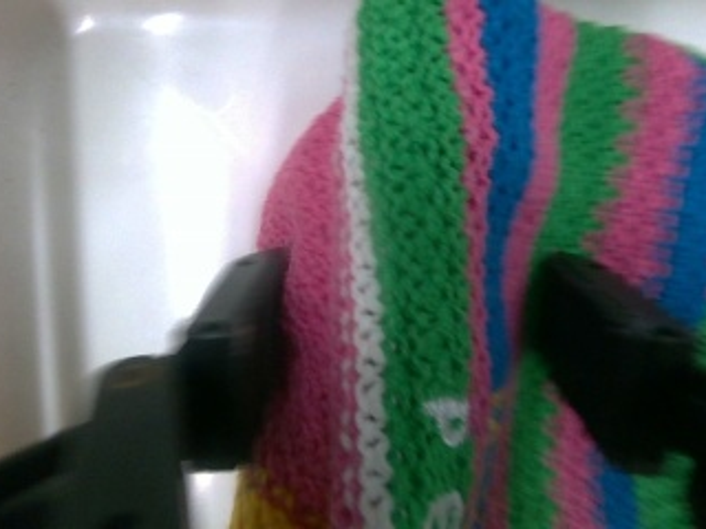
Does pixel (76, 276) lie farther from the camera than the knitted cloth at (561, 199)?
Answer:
yes
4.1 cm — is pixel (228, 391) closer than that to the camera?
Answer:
no
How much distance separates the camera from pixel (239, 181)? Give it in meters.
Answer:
~0.111 m
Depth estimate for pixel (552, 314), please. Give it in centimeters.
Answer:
~8.6 cm
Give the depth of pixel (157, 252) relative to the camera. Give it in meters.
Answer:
~0.112 m
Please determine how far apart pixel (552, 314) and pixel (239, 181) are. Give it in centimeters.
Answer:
~7.3 cm
